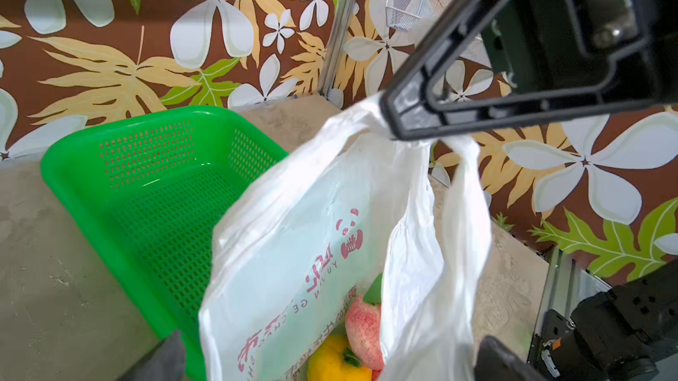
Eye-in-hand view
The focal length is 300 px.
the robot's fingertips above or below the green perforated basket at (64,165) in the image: below
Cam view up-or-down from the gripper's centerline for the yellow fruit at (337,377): down
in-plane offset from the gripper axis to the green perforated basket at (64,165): 31.9 cm to the left and 5.0 cm down
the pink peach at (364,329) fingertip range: 21.5 cm
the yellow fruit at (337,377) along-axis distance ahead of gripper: 12.4 cm
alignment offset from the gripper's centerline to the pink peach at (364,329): 3.0 cm to the right and 16.2 cm down
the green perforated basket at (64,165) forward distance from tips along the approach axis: 26.3 cm
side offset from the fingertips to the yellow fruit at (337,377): 0.3 cm to the right
